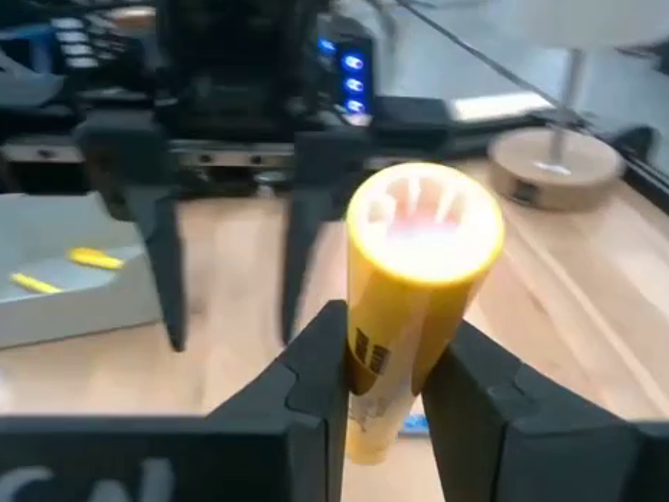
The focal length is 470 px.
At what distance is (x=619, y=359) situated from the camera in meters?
0.36

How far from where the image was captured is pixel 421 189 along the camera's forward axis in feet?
0.22

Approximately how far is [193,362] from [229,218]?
23.1 centimetres

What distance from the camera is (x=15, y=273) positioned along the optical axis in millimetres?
510

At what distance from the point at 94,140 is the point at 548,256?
429 mm

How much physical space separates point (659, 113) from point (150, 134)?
3.32 m

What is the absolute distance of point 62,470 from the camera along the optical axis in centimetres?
3.6

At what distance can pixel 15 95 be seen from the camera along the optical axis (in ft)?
0.56

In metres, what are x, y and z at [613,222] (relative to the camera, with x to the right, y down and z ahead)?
(0.304, -0.031, 0.507)

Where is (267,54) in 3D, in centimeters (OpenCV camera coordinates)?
(-2.6, -7.7, 18.2)

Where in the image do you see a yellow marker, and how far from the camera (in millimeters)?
(411,287), 59 millimeters

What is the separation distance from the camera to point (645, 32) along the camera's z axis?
402mm

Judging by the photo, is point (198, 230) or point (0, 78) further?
point (198, 230)

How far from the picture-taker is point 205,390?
1.258ft

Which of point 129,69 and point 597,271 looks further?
point 597,271

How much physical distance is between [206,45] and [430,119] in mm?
93

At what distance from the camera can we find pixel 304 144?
7.45 inches

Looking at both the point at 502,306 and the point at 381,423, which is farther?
the point at 502,306
